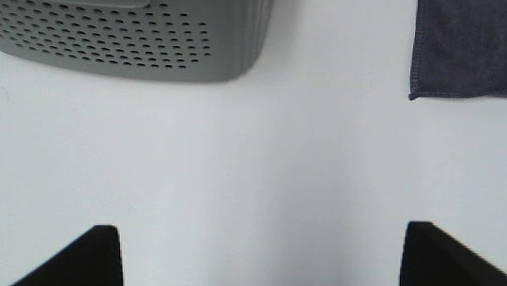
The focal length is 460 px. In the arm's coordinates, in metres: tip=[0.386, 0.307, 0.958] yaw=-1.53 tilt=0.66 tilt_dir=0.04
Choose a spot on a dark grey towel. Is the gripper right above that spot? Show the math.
Dark grey towel: at (489, 37)
Going straight down, the gripper lands at: (252, 268)
Offset right in the image ~ 0.205 m
Offset up in the image ~ 0.197 m
Image right, in the arm's axes = (cos(yaw), sin(yaw)) = (cos(-1.53), sin(-1.53)) = (0.041, -0.999)
Image up, in the arm's axes = (-sin(yaw), cos(yaw)) = (0.999, 0.041)
Move = offset right * image right + offset up * image up = 0.205 * (0.041, -0.999) + 0.197 * (0.999, 0.041) = (0.205, -0.197) m
New position = tip + move = (0.386, 0.307) + (0.205, -0.197) = (0.591, 0.110) m
Length of the move = sqrt(0.205**2 + (-0.197)**2) = 0.284 m
Lined up (within 0.02 m)? 0.284 >= 0.02, so no
